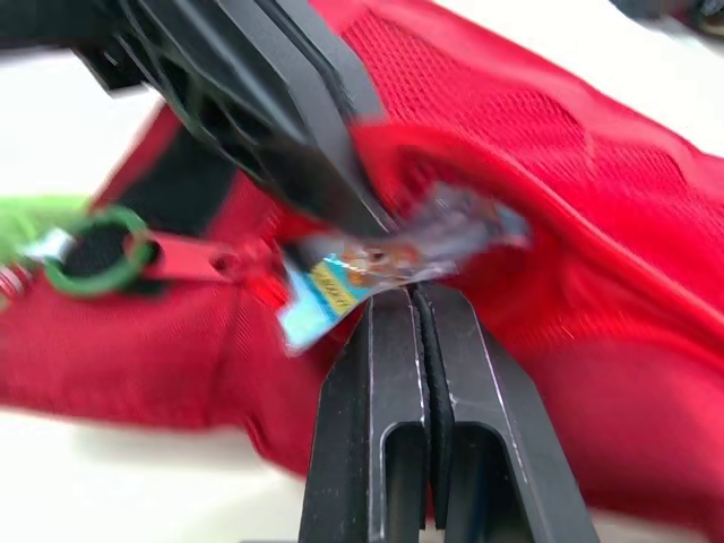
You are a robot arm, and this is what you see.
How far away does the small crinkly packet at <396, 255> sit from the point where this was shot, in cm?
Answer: 9.4 centimetres.
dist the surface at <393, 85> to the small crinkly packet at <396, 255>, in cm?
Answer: I'd say 3.9 centimetres.
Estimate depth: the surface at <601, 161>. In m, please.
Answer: Maybe 0.094 metres.
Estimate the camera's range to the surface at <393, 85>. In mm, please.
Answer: 99 millimetres or so.
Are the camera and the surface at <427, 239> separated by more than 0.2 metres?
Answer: no
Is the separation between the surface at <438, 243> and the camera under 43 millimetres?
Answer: no
